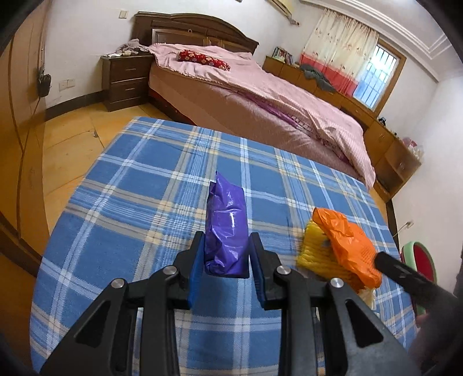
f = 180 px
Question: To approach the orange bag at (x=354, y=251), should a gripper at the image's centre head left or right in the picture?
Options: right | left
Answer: right

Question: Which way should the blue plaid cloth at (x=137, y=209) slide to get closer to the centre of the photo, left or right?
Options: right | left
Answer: right

